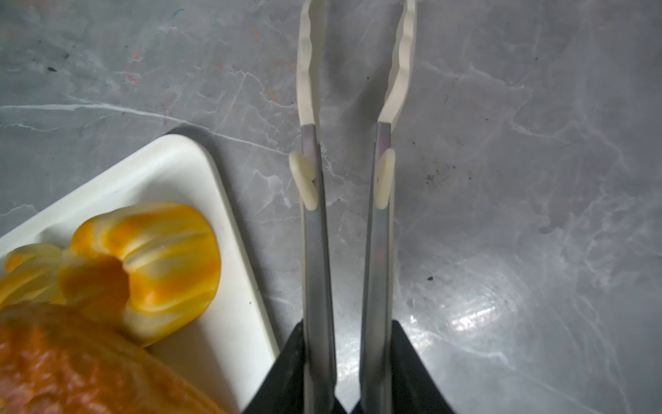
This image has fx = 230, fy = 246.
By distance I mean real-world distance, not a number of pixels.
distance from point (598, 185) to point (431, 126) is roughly 9.4cm
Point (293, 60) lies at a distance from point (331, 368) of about 17.3cm.
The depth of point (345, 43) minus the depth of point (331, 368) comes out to 8.2cm.
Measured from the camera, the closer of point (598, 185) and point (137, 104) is point (598, 185).
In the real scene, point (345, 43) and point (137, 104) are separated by 18.1cm, point to point.
